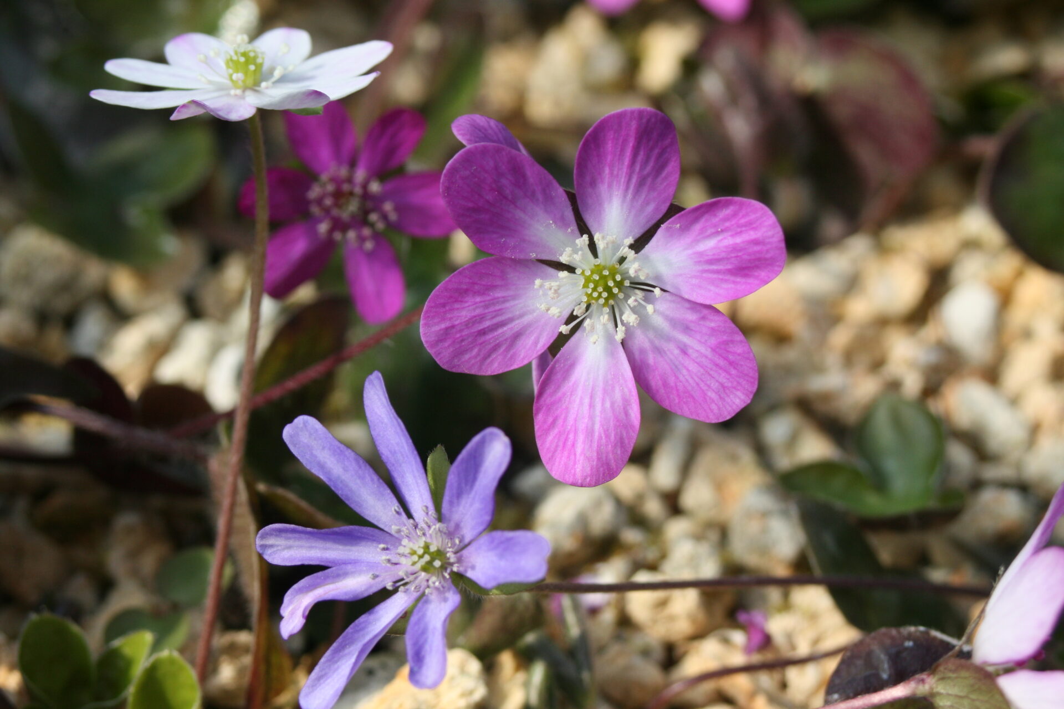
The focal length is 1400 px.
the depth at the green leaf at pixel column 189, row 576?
approximately 12.1 cm
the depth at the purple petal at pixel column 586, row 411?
approximately 10.3 cm
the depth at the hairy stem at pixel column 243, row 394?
approximately 10.9 cm
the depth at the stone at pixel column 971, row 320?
approximately 14.9 cm
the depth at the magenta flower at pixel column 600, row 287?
approximately 10.5 cm
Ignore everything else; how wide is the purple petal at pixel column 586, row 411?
approximately 0.8 cm
